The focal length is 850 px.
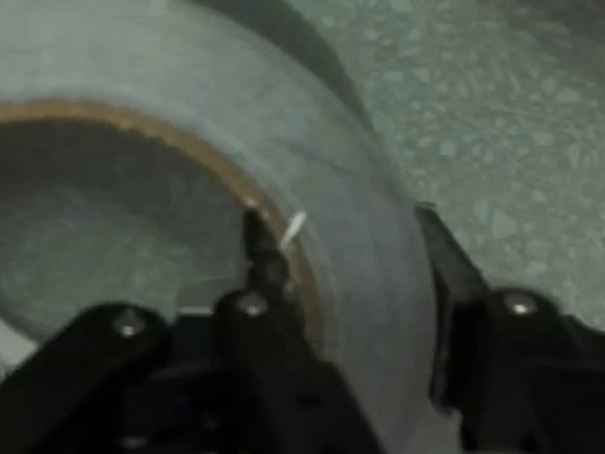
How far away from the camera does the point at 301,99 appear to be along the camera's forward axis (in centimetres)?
13.0

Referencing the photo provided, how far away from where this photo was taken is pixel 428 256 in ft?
0.510

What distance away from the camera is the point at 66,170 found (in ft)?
0.599

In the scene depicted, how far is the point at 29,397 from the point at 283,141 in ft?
0.175

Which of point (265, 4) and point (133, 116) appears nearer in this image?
point (133, 116)

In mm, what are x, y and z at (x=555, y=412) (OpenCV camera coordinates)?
(28, 21, 103)

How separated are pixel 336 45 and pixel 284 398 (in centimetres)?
9.2

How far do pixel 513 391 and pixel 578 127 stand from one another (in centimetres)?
8.2

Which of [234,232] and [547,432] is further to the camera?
[234,232]

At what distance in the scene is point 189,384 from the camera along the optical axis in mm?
120

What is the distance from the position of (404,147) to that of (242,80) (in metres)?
0.064

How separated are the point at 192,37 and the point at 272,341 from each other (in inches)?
1.80

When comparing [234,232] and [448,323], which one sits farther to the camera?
[234,232]

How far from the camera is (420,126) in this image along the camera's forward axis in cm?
18.1

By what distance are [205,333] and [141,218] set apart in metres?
0.066

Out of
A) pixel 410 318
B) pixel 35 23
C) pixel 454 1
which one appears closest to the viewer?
pixel 35 23

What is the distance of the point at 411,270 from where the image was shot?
14.3cm

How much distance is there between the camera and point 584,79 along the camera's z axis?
17.8 centimetres

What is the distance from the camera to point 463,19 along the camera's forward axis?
0.563 ft

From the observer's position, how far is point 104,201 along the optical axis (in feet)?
0.611

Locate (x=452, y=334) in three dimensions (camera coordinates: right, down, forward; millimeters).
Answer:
(24, 17, 148)

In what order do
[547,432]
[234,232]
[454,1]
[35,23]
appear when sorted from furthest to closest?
[234,232] → [454,1] → [35,23] → [547,432]

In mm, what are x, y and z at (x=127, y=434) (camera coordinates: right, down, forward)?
(-24, 29, 118)
